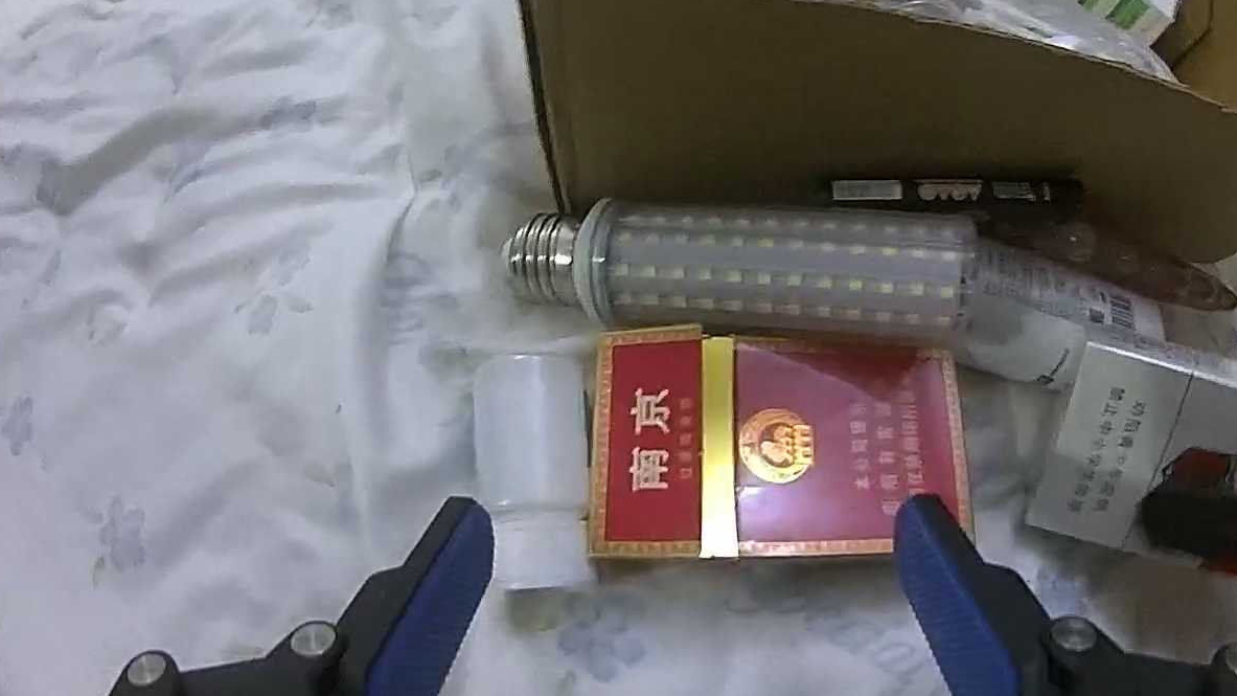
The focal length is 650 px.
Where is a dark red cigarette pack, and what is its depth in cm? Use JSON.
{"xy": [775, 443], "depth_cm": 14.8}
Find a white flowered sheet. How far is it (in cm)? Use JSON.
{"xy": [168, 117], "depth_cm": 18.9}
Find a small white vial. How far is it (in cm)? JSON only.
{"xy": [527, 463], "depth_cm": 14.1}
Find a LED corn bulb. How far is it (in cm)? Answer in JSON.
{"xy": [775, 264], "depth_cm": 14.7}
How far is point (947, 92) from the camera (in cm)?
12.6
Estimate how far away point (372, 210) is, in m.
0.181
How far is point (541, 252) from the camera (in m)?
0.166
